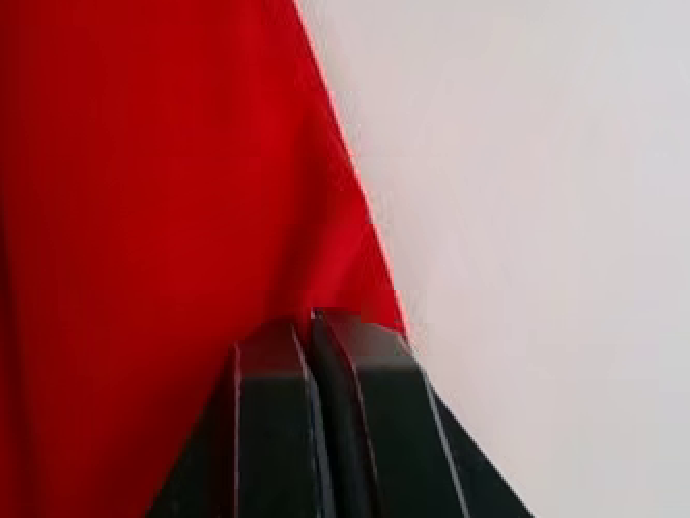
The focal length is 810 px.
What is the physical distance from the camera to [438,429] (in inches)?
2.66

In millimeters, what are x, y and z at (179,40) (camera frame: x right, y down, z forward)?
(-23, -30, 111)

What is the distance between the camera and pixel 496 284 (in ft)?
0.406

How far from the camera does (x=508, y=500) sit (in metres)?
0.064

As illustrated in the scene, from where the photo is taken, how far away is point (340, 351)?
0.250 ft

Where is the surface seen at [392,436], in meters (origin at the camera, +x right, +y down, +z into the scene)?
(0.004, 0.014, 0.067)

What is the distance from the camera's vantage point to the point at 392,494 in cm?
6.3

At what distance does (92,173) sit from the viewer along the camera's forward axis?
0.101m

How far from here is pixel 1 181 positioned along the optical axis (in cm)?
9.9

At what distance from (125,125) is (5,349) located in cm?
3.3

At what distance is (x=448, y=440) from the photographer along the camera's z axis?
68 mm

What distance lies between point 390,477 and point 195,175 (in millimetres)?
55

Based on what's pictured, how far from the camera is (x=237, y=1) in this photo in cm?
11.8

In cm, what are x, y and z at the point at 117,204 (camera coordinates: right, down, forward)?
(-2.9, -0.7, 10.0)

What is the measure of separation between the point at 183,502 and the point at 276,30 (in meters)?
0.079

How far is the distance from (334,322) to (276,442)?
0.019 metres
